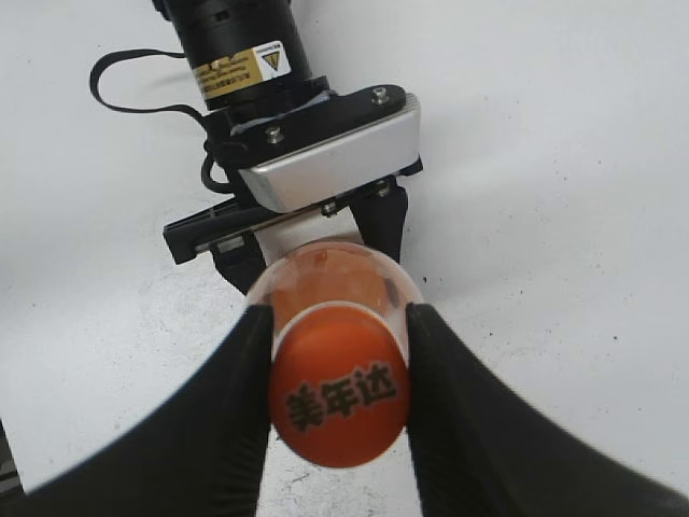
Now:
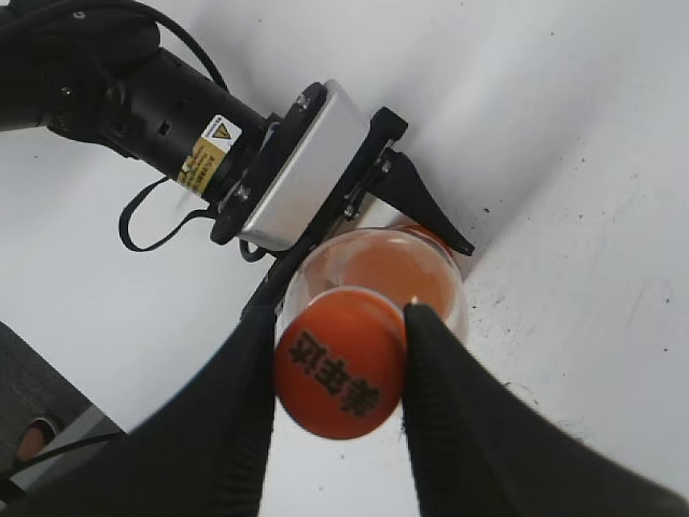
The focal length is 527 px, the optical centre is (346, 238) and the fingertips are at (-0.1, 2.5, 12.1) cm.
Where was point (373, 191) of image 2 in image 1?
[354, 202]
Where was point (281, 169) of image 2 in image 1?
[324, 140]
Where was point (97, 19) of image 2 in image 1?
out of view
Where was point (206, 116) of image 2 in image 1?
[268, 34]
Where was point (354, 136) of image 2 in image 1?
[402, 157]
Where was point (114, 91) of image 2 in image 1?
out of view
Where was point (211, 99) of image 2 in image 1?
[282, 23]
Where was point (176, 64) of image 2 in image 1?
out of view
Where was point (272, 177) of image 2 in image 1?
[311, 141]
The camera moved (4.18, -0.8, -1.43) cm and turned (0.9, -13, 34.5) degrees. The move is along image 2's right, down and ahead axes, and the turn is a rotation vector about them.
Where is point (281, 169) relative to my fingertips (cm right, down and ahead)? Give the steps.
In image 1: (324, 140)
Lens distortion: small
Without the rotation = (324, 140) rotated by (-0.9, 13, -34.5) degrees = (387, 142)
Parallax in x = 387 - 281 = 106 px
Pixels from centre = 387 - 346 = 41 px
Depth = (focal length * move right - pixels from centre * move ahead) / parallax = (527 * 4.18 - 41 * (-1.43)) / 106 = (2202.86 - (-58.63)) / 106 = 2261.49 / 106 = 21.3 cm
Right of the camera = (x - centre x) * depth / focal length = (281 - 346) * 21.3 / 527 = -2.6 cm
Down from the camera = (y - centre y) * depth / focal length = (169 - 238) * 21.3 / 527 = -2.8 cm
From the fingertips = (right, down, depth) - fingertips = (-2.6, -2.8, 21.3) - (-0.1, 2.5, 12.1) = (-2.5, -5.3, 9.2) cm
Between the fingers? no
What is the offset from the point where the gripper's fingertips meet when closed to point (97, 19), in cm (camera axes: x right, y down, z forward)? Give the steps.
In image 1: out of view, so can't triangulate
Estimated depth ≈ 25.0 cm
Right of the camera ≈ -11.7 cm
Down from the camera ≈ -10.2 cm
From the fingertips = (right, down, depth) - fingertips = (-11.7, -10.2, 25.0) - (-0.1, 2.5, 12.1) = (-11.6, -12.7, 12.9) cm
Between the fingers? no
